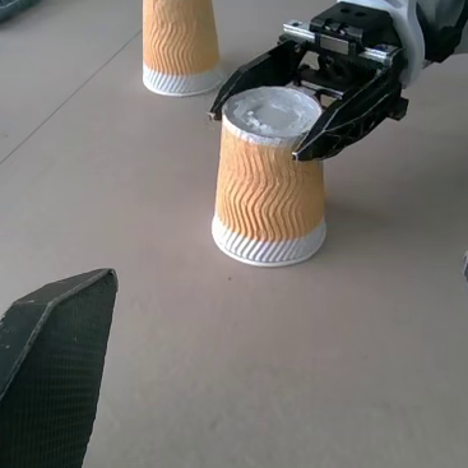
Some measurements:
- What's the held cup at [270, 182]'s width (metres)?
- 0.059 metres
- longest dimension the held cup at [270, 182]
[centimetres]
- 10.1 centimetres
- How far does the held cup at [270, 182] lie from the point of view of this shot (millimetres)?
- 265 millimetres
